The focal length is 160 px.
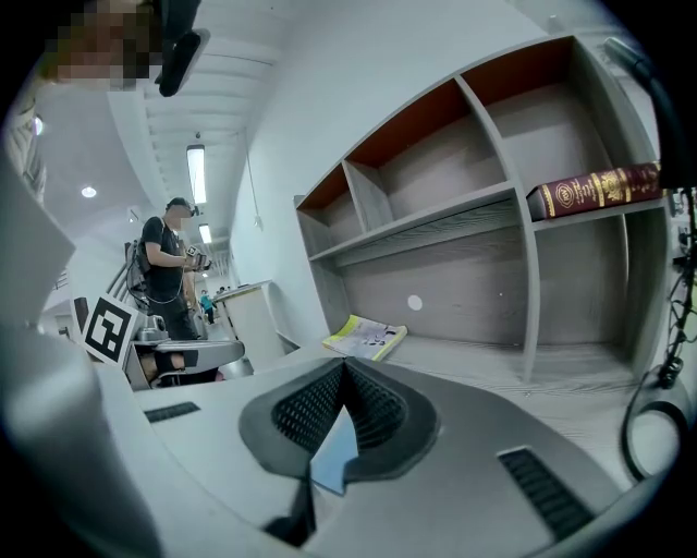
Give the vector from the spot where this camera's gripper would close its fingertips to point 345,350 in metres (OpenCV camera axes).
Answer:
(0.004, 0.190, 0.407)

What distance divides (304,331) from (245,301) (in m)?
0.535

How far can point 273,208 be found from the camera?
120.2 centimetres

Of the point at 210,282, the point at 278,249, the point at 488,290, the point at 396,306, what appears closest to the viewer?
the point at 488,290

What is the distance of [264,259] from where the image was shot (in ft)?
5.405

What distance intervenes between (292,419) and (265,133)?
180.1 centimetres

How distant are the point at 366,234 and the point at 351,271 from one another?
0.293 m

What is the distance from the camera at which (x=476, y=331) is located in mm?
357

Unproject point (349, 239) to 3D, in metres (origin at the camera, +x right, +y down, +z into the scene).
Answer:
(0.009, -0.145, 0.632)

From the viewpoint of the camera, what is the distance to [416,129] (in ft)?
0.942

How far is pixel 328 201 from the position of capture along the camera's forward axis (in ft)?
2.068

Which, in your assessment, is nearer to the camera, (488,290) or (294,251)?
(488,290)

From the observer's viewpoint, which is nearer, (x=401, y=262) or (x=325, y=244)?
(x=401, y=262)

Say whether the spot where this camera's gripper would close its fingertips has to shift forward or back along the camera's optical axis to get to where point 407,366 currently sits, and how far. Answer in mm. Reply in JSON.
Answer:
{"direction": "forward", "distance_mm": 263}

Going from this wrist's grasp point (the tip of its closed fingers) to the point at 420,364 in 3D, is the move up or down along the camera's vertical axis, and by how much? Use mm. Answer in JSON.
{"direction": "down", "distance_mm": 167}

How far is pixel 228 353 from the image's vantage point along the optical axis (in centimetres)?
15.9

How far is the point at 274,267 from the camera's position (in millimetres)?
1450

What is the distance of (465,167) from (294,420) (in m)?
0.485

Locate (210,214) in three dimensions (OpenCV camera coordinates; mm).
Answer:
(-3012, -1380, 2904)

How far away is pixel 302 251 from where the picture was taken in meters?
1.019

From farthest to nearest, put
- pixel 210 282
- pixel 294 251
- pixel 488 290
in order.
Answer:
pixel 210 282 > pixel 294 251 > pixel 488 290

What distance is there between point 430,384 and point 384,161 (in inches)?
20.76

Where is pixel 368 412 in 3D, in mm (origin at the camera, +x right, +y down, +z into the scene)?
(12, 78, 78)

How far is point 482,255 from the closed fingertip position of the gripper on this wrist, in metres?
0.393

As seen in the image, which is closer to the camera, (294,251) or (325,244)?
(325,244)

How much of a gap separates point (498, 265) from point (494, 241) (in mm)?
54

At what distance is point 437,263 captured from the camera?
406 millimetres
